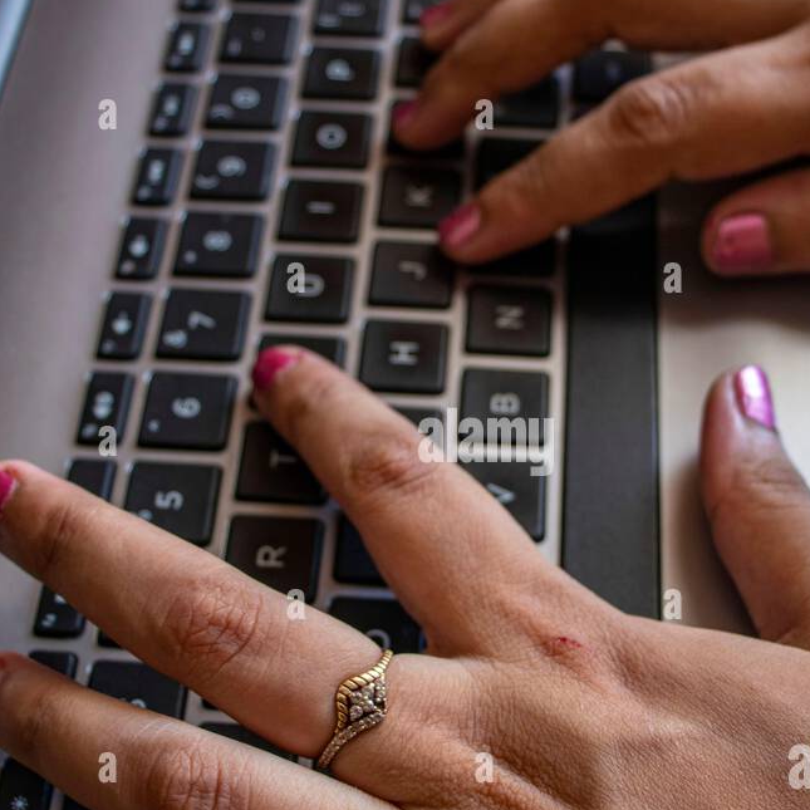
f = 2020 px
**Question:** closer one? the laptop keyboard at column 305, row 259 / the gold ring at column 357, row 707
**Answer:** gold ring

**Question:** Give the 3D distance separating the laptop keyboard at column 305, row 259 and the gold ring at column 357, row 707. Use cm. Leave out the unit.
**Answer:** 9.2

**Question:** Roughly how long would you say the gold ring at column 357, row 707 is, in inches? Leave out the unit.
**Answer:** 0.8

